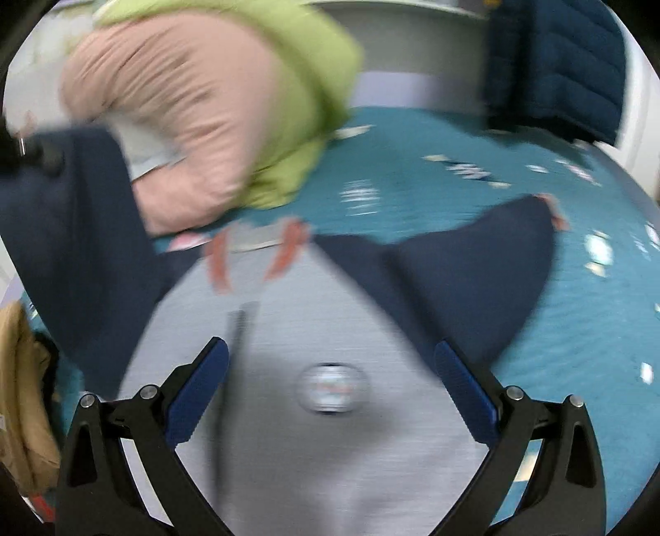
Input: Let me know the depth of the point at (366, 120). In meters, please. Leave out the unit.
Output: 0.639
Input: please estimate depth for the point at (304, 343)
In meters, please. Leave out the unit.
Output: 0.236
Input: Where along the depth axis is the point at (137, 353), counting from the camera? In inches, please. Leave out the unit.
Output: 9.0
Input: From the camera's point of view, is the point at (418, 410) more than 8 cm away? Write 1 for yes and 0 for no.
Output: 1
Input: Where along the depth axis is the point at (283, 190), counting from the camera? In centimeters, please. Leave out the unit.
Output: 38.2
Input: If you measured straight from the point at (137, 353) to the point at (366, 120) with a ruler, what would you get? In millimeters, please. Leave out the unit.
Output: 752
